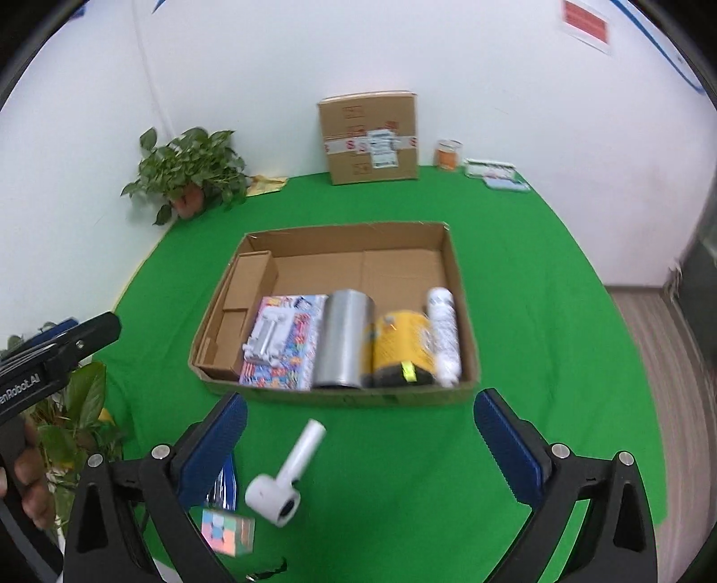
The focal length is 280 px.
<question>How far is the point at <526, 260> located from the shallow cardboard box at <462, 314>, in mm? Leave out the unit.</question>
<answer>303</answer>
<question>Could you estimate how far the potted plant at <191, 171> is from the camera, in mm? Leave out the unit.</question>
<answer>755</answer>
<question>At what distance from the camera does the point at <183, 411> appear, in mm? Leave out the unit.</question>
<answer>425</answer>
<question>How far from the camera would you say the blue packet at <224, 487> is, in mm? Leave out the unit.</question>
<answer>323</answer>
